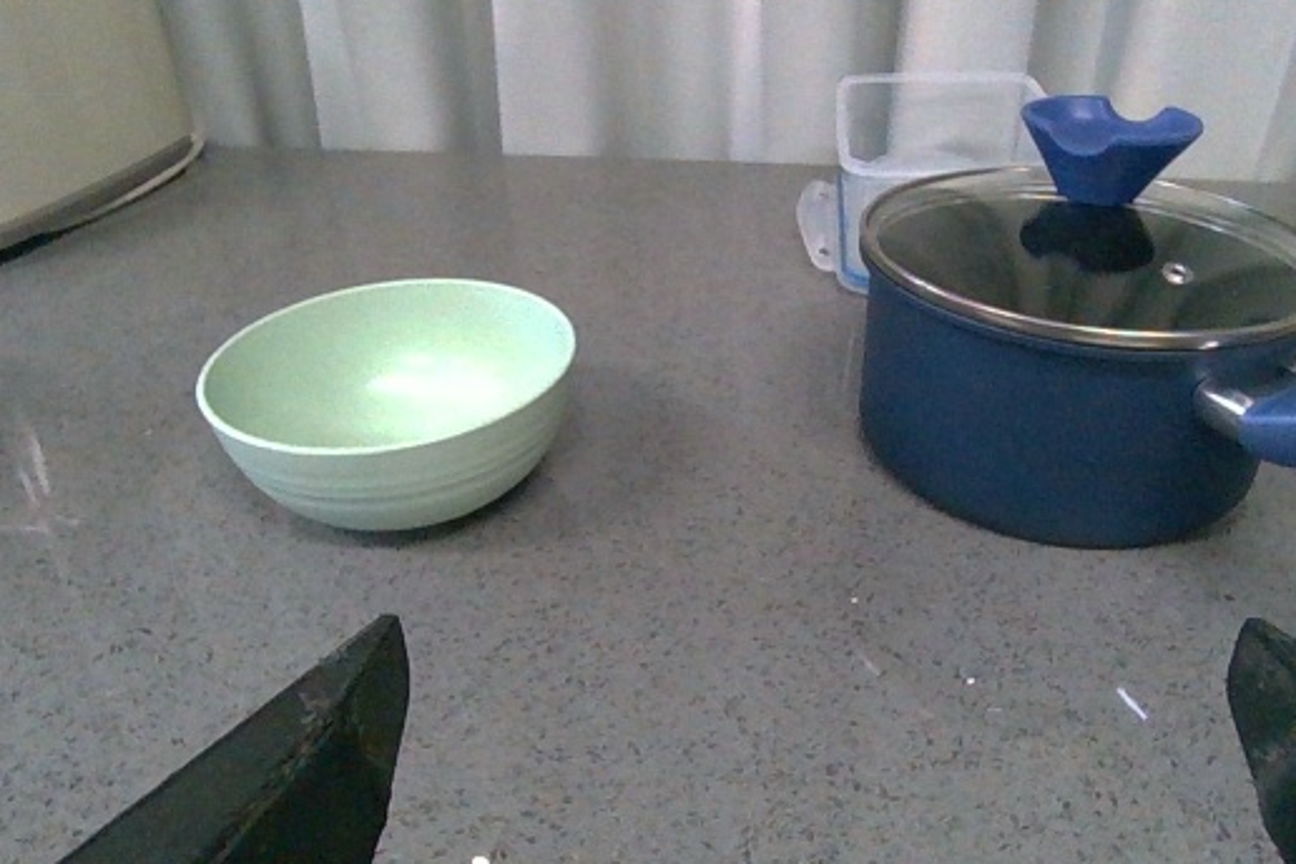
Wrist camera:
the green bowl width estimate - 12.4cm
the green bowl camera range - 42.9cm
